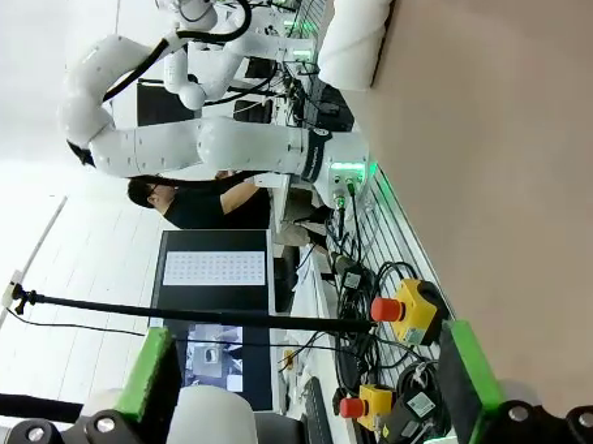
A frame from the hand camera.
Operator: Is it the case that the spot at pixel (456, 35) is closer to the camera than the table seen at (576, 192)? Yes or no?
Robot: no
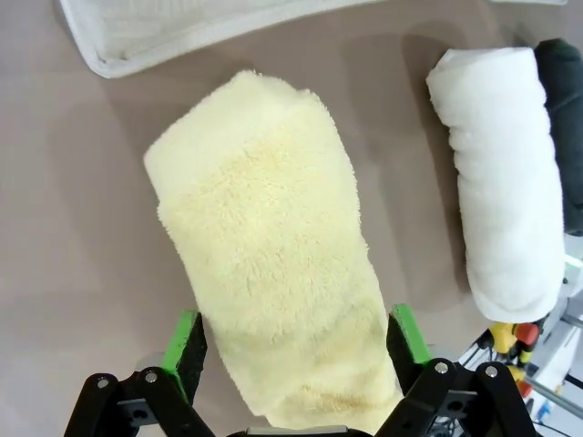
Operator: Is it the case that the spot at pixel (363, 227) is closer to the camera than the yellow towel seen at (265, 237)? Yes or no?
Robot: no
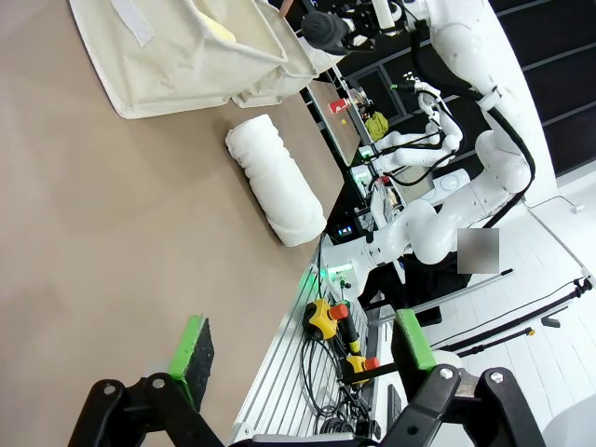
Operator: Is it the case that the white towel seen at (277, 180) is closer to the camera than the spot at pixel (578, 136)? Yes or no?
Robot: yes
